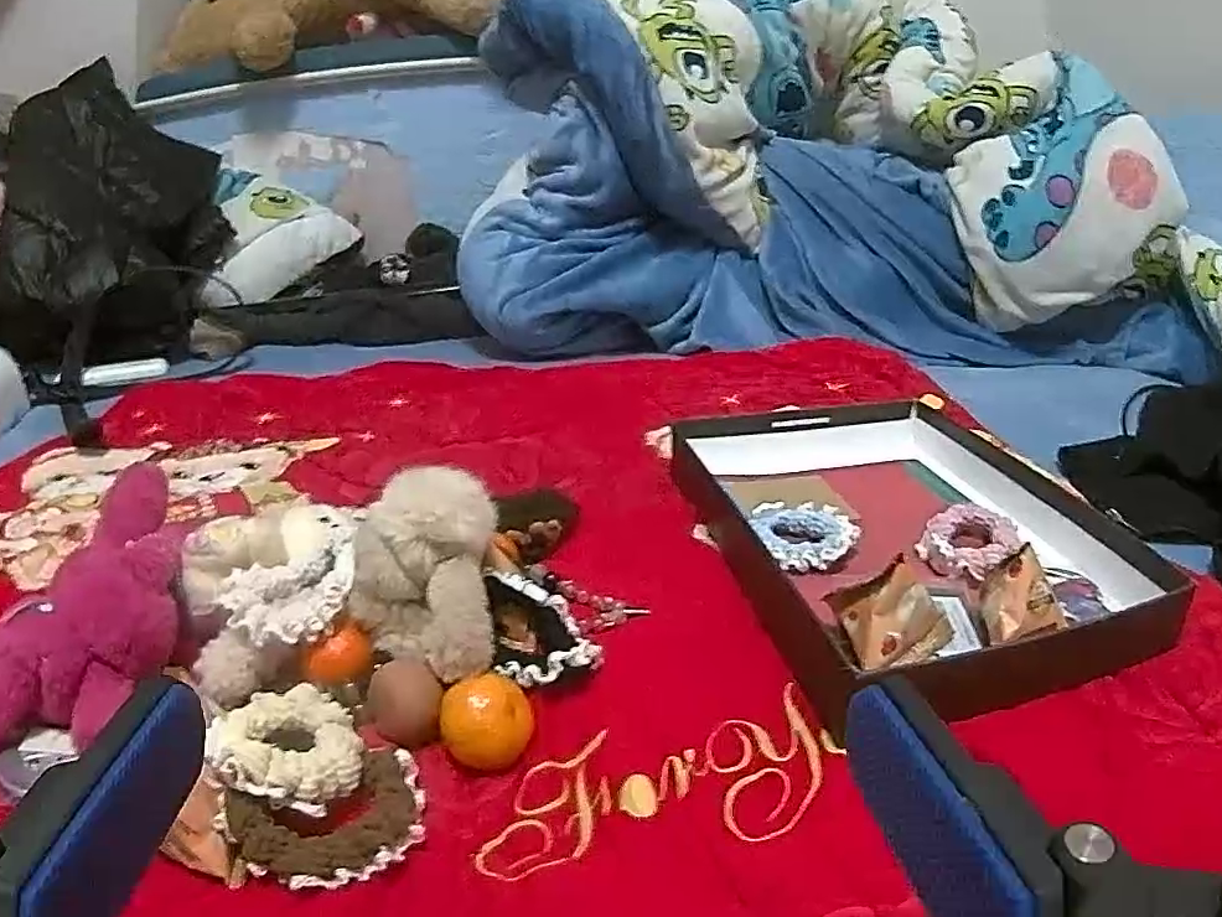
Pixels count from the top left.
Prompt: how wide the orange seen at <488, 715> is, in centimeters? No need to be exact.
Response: About 4 centimeters

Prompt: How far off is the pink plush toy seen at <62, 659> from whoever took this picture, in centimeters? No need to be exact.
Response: About 27 centimeters

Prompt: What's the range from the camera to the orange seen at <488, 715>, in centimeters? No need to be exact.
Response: About 28 centimeters

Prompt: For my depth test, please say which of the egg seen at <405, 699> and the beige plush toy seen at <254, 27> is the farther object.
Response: The beige plush toy

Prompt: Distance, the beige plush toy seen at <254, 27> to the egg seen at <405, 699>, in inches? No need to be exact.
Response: About 54 inches

